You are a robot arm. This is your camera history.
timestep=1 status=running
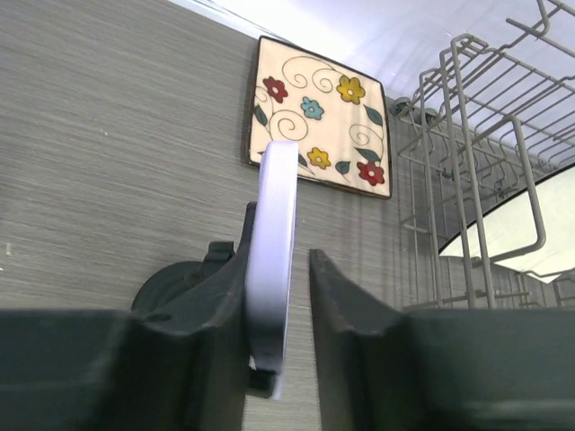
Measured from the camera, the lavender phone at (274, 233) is 11cm away.
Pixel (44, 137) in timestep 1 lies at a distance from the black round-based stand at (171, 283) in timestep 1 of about 19cm.
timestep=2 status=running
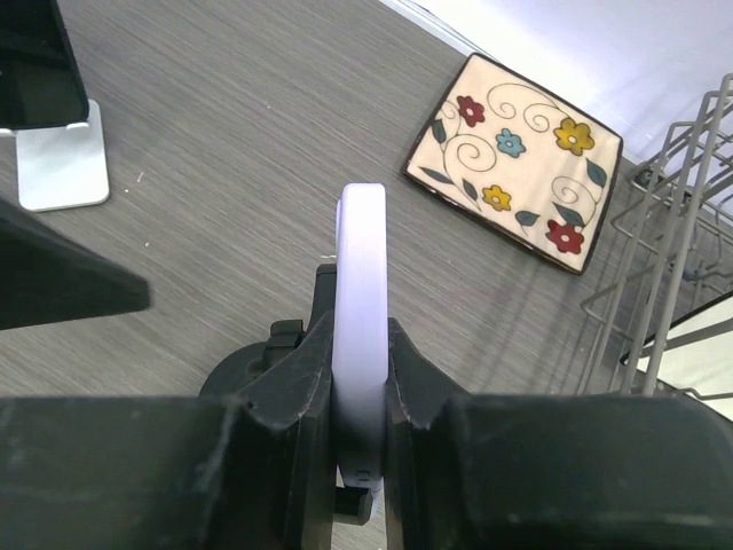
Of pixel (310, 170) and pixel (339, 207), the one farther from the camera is pixel (310, 170).
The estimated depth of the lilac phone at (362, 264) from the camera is 11cm.
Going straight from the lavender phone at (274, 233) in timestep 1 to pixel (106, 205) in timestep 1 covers 30cm.
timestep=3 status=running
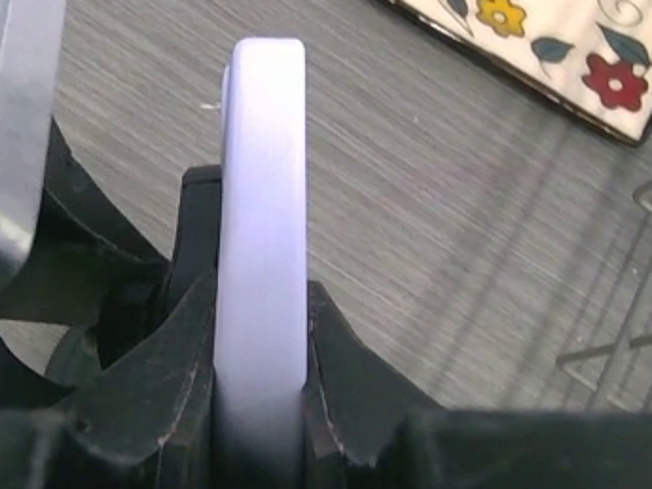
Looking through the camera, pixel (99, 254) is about 17cm away.
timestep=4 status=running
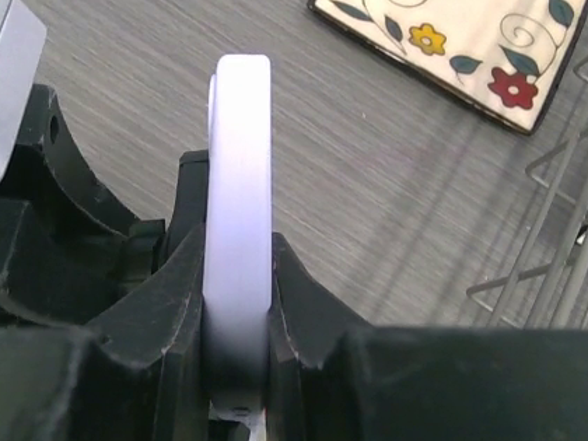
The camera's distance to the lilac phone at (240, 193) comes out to 10cm.
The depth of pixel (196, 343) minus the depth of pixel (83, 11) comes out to -32cm.
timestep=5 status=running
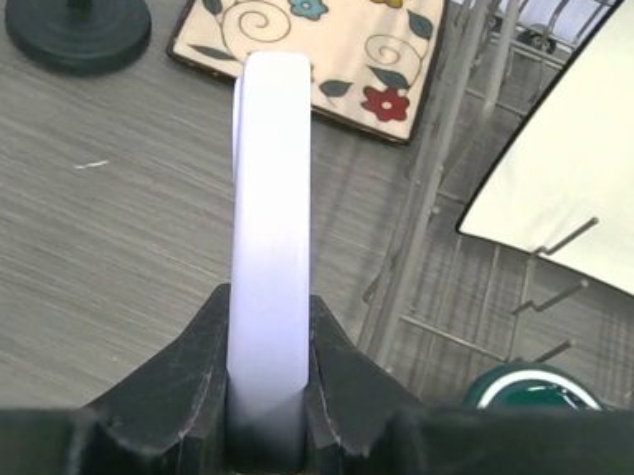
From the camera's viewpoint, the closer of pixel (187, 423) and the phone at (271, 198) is pixel (187, 423).
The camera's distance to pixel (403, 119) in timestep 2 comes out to 49cm.
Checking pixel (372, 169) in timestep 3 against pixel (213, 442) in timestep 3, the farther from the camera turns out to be pixel (372, 169) in timestep 3.
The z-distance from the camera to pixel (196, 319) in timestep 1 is 7cm.
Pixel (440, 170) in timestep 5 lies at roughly 33cm from the camera.
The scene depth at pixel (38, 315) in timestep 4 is 13cm.
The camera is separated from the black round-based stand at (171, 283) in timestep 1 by 33cm.
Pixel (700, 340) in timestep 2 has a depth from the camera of 33cm.
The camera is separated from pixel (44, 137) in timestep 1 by 34cm.
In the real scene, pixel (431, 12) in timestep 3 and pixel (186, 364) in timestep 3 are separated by 38cm, point to point.
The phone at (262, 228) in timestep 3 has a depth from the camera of 10cm.
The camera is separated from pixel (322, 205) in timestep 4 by 41cm.
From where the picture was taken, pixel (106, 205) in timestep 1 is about 35cm away.
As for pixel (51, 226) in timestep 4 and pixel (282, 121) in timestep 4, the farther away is pixel (282, 121) in timestep 4.
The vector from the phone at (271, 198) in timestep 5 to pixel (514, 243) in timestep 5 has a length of 38cm.
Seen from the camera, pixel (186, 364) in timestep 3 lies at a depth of 10cm.
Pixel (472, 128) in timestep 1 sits 60cm from the camera.
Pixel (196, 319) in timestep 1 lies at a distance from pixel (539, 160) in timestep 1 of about 76cm.
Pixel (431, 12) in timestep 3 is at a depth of 44cm.
